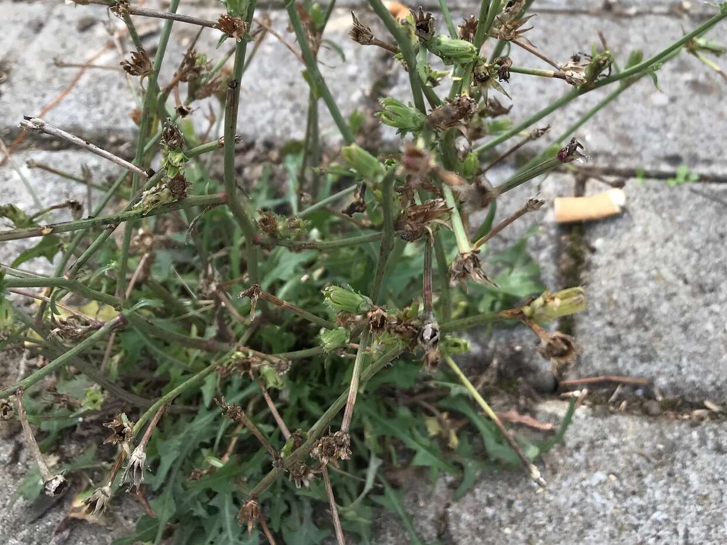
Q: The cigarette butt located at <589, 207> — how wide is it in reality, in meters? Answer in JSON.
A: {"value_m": 0.009}
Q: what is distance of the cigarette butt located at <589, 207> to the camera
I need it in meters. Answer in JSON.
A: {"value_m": 0.522}
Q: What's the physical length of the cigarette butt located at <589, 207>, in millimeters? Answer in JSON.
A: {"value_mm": 25}
